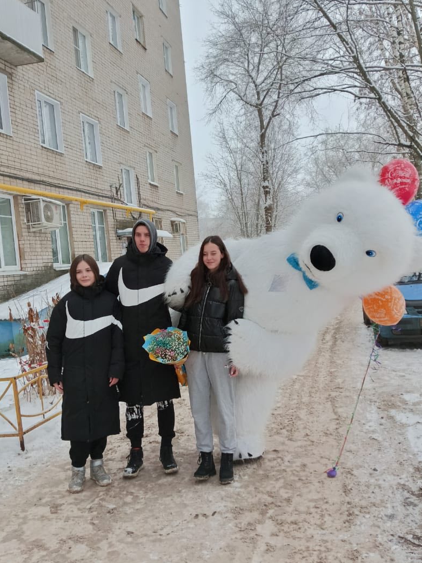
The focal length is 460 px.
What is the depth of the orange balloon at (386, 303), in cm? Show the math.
Opposite edges: (362, 305), (405, 305)
Actual size ≈ 29.8 cm
Apparent size = 405 - 362 = 43 px
Depth = focal length · actual size / apparent size = 460 · 29.8 / 43 = 318.8 cm
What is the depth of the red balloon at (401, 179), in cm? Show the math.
Opposite edges: (383, 165), (416, 195)
Actual size ≈ 28.7 cm
Apparent size = √((416 - 383)² + (195 - 165)²) = 45 px
Depth = focal length · actual size / apparent size = 460 · 28.7 / 45 = 293.4 cm
